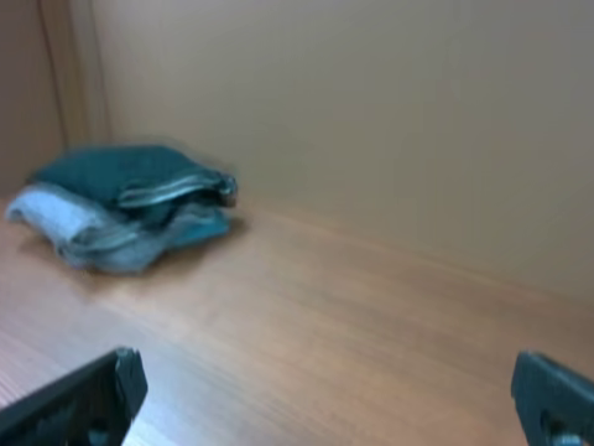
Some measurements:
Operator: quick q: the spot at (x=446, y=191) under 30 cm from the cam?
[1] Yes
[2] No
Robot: [2]
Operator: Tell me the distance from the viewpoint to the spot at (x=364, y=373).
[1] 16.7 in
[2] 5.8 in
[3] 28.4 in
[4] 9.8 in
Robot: [1]
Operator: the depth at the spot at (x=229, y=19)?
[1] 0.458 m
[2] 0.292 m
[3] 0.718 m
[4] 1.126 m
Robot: [3]
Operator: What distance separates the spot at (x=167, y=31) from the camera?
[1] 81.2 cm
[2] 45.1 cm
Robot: [1]
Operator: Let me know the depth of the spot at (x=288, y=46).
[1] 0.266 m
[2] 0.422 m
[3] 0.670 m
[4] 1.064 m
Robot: [3]
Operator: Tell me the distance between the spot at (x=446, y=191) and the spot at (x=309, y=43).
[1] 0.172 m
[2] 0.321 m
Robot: [2]
